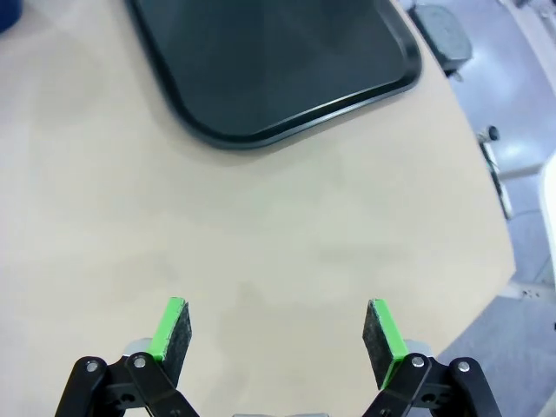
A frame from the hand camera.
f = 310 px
Input: I wonder if the spot at pixel 509,95 is further away from the camera than the spot at pixel 499,283.
Output: Yes
Input: How far does the camera sit from the spot at pixel 218,15?
Output: Approximately 23.7 centimeters
Input: Find the depth of the spot at pixel 305,218.
Output: Approximately 24.9 centimeters
Input: Determine whether the spot at pixel 57,131 is located at a distance greater than 50 centimeters from the camera.
Output: No
Input: Tell me the distance between the camera and the spot at pixel 219,135.
Output: Approximately 22.9 centimeters
